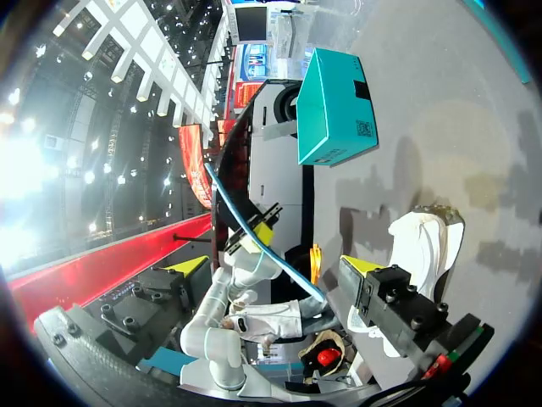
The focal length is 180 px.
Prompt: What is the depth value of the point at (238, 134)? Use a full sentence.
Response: The distance from the camera to the point at (238, 134) is 2662 mm.

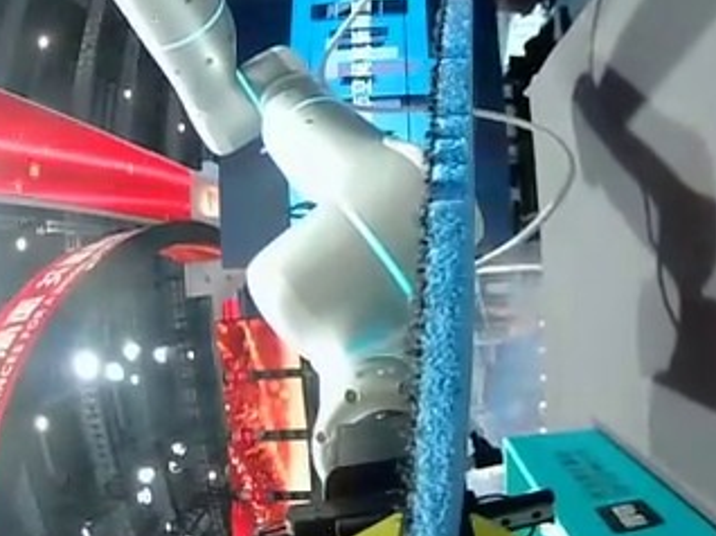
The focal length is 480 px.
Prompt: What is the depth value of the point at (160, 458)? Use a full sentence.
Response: The distance from the camera to the point at (160, 458) is 5992 mm.

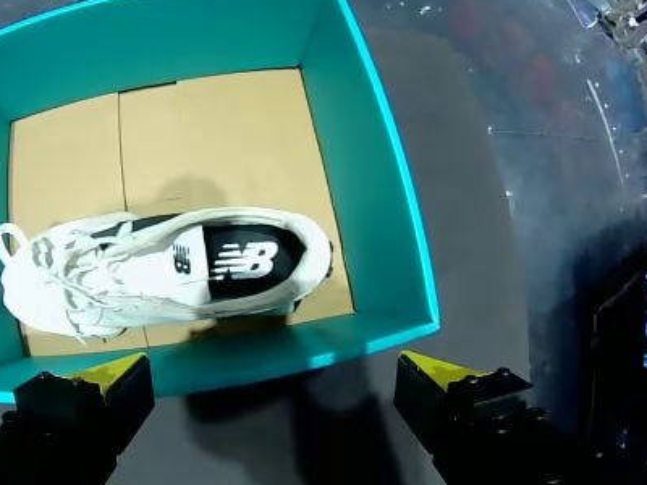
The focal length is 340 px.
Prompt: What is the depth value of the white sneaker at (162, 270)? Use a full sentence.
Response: The distance from the camera to the white sneaker at (162, 270) is 211 mm.

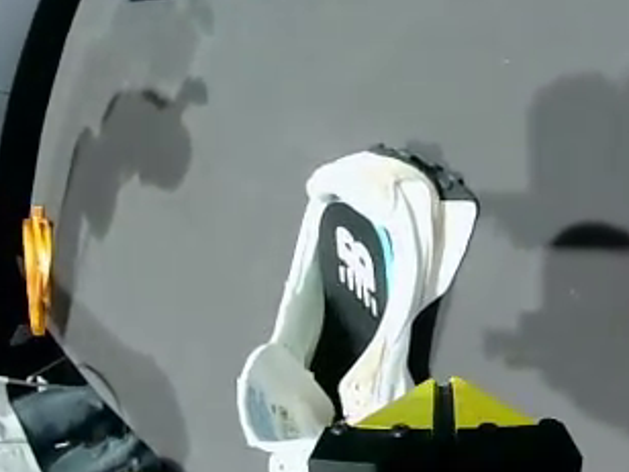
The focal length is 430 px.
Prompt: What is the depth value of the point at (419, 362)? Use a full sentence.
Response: The distance from the camera to the point at (419, 362) is 320 mm.

